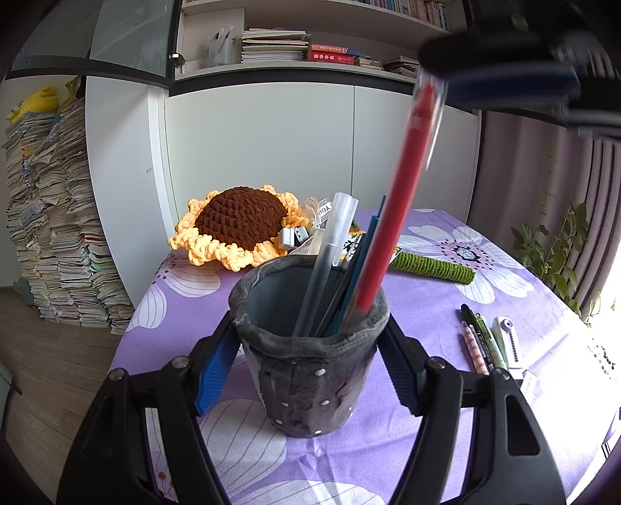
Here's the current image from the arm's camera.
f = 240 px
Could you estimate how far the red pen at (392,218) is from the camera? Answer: 82 millimetres
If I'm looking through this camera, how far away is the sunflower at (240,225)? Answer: 279 millimetres
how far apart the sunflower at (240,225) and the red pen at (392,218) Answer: 229 millimetres
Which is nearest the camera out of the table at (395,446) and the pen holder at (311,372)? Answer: the pen holder
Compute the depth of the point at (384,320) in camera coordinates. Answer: 93 millimetres
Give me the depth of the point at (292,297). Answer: 133 millimetres
